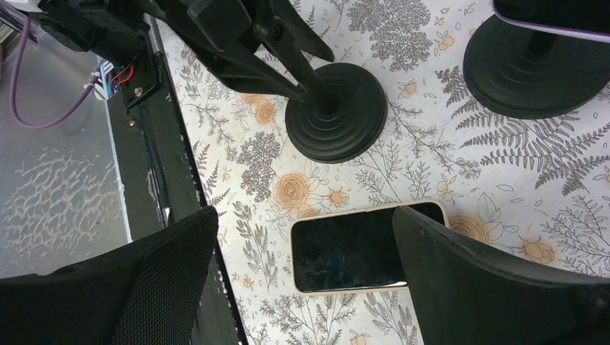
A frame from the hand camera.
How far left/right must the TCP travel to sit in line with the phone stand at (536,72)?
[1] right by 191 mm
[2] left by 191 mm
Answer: 1
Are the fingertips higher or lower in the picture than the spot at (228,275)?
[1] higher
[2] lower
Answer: 1
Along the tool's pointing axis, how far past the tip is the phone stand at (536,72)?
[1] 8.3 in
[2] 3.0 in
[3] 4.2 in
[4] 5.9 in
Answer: 4
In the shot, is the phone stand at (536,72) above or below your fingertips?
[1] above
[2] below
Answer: 1
